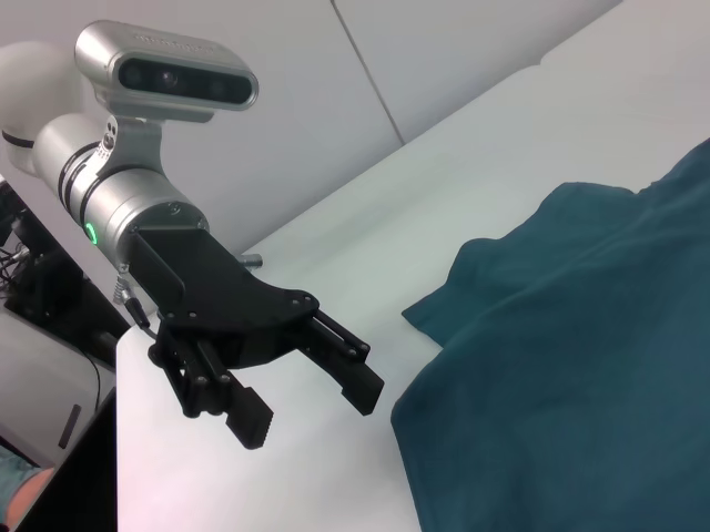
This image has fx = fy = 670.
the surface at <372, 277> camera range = 23.3 inches
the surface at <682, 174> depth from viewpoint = 18.8 inches
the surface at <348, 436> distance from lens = 17.3 inches
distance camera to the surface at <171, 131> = 29.4 inches
